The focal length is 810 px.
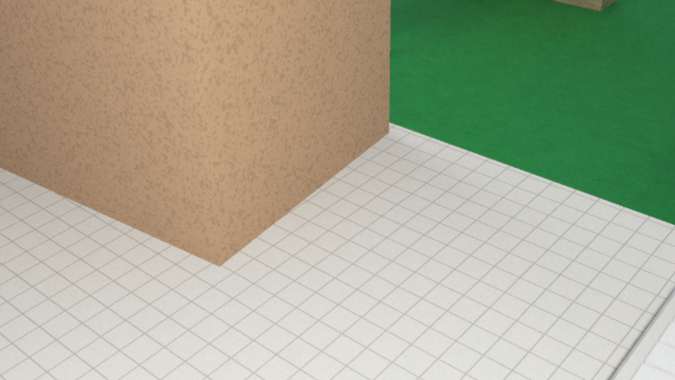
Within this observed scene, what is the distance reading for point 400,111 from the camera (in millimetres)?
2420

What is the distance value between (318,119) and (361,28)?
0.070 metres

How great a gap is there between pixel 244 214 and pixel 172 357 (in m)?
0.107

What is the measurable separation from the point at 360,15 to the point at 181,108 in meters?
0.161

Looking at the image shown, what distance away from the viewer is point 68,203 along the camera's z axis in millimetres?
561

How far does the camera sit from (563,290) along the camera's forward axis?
1.545 feet

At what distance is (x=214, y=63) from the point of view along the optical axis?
0.438 metres

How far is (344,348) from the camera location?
0.435 meters

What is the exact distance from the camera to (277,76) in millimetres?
489

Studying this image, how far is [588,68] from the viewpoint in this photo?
8.654 ft

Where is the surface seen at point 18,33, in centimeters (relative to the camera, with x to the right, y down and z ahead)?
(-20.1, -9.9, 50.5)

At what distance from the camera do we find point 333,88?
1.792 ft

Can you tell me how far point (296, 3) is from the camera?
484 millimetres

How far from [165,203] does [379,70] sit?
192 mm

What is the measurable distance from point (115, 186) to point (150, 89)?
0.096m

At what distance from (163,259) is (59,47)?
144 millimetres

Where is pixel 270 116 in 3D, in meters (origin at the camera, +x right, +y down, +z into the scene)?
(-0.041, -0.045, 0.495)

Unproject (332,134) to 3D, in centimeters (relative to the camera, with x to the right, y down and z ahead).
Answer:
(-0.4, -3.8, 56.3)
